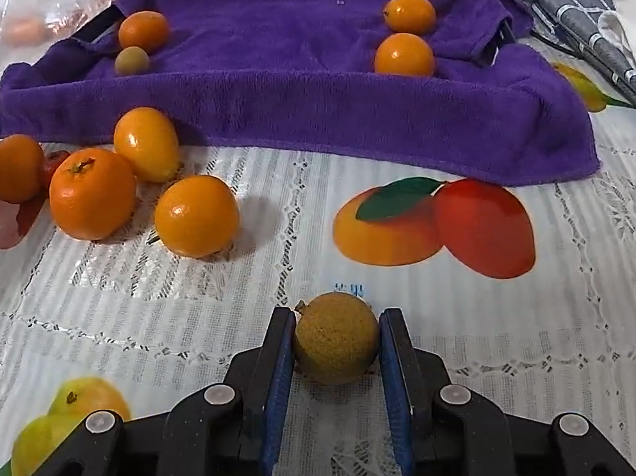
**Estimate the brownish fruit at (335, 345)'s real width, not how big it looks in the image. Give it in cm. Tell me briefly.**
The width across the brownish fruit at (335, 345) works out to 2.3 centimetres.

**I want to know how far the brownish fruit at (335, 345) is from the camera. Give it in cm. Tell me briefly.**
Looking through the camera, the brownish fruit at (335, 345) is about 10.1 centimetres away.

